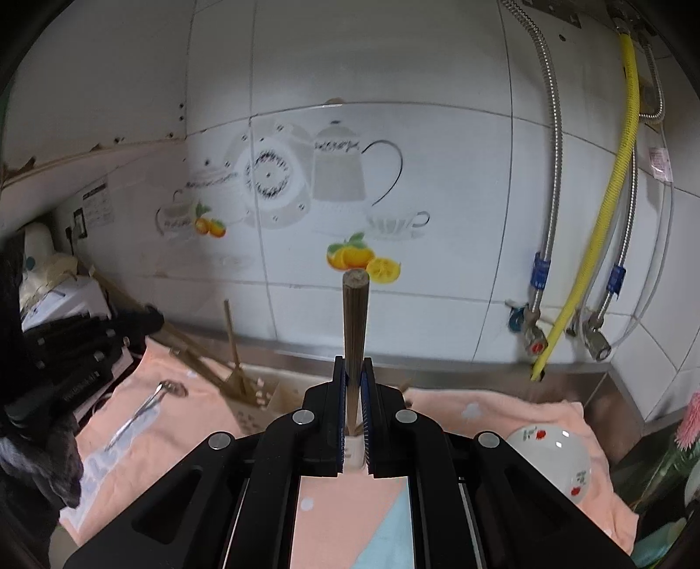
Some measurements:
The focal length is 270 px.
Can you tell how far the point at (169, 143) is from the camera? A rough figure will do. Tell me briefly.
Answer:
Measured from the camera, the point at (169, 143) is 31 centimetres away.
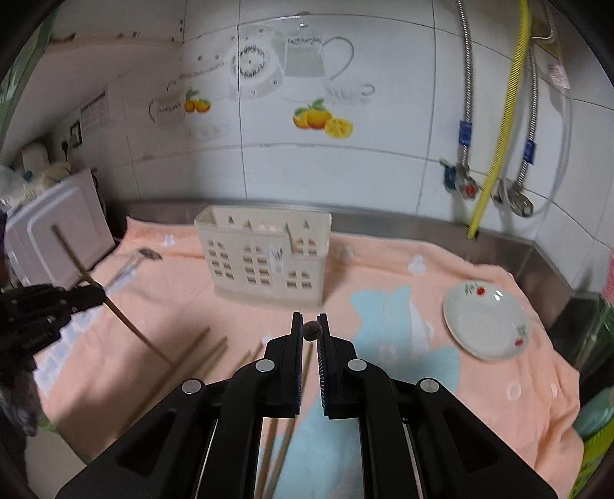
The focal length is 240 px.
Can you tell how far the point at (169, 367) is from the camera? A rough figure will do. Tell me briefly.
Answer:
Measured from the camera, the point at (169, 367) is 27 centimetres away.
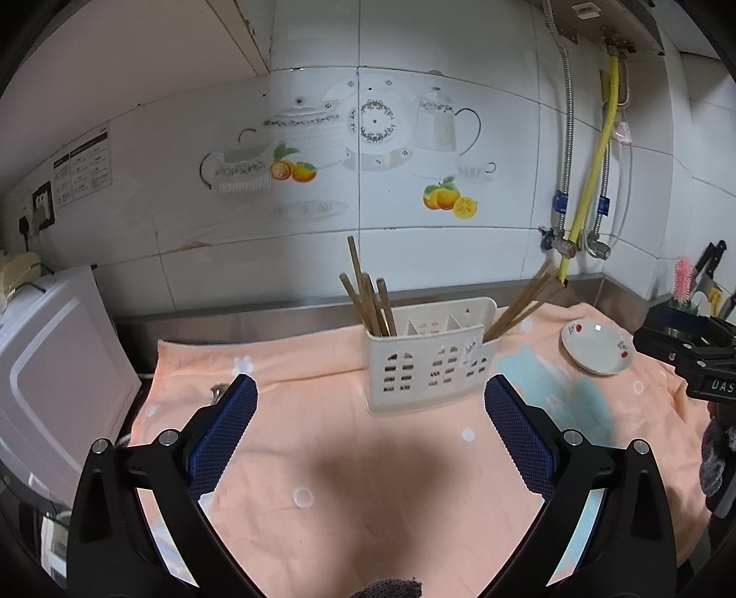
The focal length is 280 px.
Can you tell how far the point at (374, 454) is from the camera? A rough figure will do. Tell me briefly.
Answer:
Measured from the camera, the point at (374, 454) is 32 centimetres away.
